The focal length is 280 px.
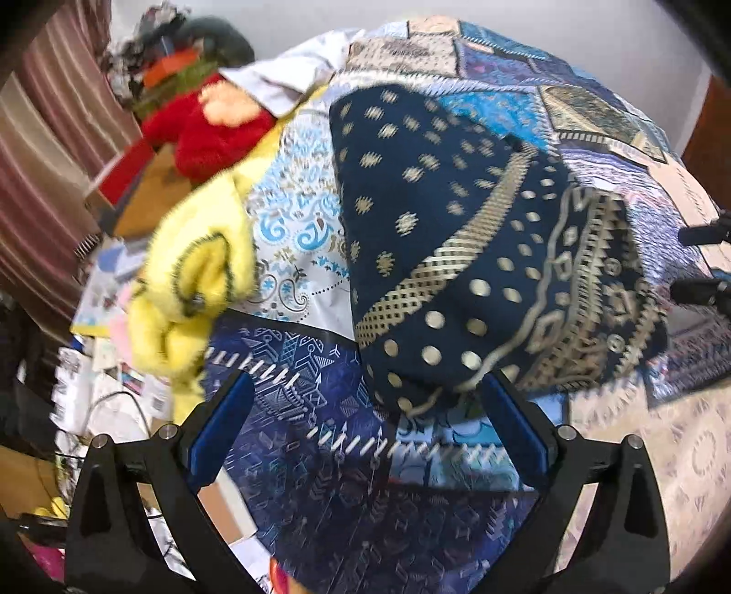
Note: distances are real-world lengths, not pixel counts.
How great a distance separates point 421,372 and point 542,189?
0.162 metres

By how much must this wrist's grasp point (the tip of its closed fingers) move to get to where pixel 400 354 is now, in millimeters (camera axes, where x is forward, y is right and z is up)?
(5, 17, 5)

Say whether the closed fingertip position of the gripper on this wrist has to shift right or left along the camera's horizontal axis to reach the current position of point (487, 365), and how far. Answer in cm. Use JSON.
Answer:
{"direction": "right", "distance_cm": 6.0}

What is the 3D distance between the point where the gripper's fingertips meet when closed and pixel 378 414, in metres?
0.072

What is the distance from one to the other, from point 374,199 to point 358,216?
14mm

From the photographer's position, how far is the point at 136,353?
0.541ft

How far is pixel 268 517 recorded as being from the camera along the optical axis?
0.525ft

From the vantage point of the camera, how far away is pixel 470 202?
0.500 feet

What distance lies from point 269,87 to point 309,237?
0.423 m

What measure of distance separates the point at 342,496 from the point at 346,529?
0.093 ft

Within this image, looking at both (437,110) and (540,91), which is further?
(540,91)

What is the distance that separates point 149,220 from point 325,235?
0.410m

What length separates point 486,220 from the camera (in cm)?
15.0

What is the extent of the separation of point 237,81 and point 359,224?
47.3 centimetres

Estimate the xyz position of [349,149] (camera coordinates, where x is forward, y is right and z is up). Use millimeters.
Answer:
(162, -11, 92)

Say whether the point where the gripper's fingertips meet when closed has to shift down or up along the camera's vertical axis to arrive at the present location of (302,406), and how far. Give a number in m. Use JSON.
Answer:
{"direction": "down", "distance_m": 0.045}

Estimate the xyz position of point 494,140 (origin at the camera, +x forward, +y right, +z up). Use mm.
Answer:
(202, 111, 135)

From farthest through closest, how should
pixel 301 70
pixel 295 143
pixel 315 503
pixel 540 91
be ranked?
pixel 301 70
pixel 540 91
pixel 295 143
pixel 315 503

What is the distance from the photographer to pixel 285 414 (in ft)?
0.605

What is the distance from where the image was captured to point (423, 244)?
0.137m

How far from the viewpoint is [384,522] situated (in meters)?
0.148

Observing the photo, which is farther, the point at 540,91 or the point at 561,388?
the point at 540,91

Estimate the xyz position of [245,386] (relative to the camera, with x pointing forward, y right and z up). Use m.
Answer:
(0.100, -0.049, -0.037)

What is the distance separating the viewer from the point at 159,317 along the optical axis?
0.535 feet

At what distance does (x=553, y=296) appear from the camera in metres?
0.136

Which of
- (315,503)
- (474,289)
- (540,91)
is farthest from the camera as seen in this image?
(540,91)

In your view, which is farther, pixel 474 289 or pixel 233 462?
pixel 233 462
